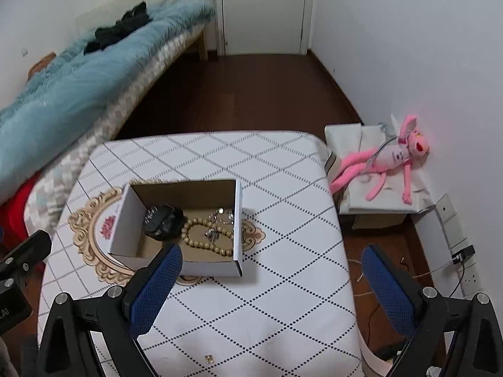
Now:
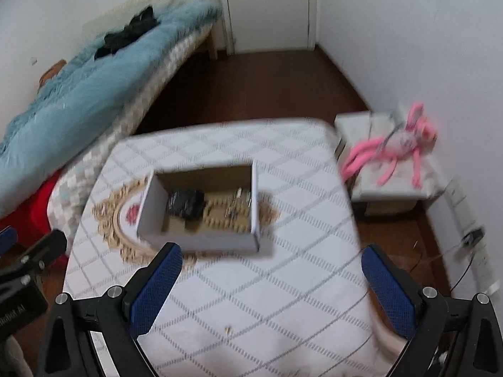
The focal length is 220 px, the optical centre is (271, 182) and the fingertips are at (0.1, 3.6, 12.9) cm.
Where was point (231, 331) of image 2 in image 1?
[213, 359]
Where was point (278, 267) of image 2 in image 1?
[263, 294]
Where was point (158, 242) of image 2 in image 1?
[132, 262]
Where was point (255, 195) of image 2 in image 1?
[238, 213]
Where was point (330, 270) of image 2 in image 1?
[319, 297]
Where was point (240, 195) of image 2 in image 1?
[222, 213]
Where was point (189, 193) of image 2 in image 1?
[167, 209]
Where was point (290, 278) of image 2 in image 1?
[276, 305]
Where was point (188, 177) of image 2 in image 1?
[167, 191]
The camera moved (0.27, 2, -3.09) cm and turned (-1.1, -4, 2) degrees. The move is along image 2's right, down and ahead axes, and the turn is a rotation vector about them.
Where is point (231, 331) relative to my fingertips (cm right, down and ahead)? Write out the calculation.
Match in image 1: (213, 359)
Lens distortion: too large to triangulate
Estimated depth: about 24.0 cm
Right of the camera: about -5.3 cm
Down from the camera: about 19.9 cm
From the fingertips = (right, down, depth) - fingertips = (-5.3, 19.9, 24.0) - (0.1, 3.6, 12.9) = (-5.4, 16.3, 11.1) cm
Between the fingers? no
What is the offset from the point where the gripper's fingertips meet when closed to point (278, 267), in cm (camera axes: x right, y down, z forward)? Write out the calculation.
Match in image 1: (263, 294)
Lens distortion: too large to triangulate
Estimated depth: about 29.7 cm
Right of the camera: about 1.1 cm
Down from the camera: about 12.2 cm
From the fingertips = (right, down, depth) - fingertips = (1.1, 12.2, 29.7) - (0.1, 3.6, 12.9) = (1.0, 8.6, 16.8) cm
Between the fingers? no
